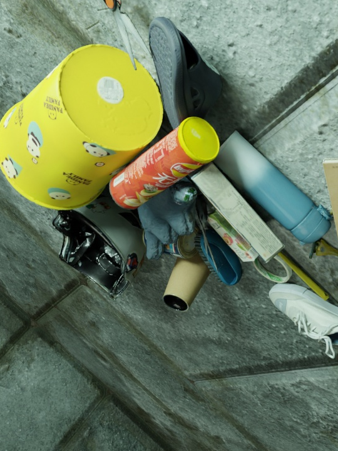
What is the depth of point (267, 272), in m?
1.13
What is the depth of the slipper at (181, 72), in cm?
85.9
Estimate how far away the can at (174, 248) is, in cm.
123.4
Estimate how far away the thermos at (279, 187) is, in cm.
92.7
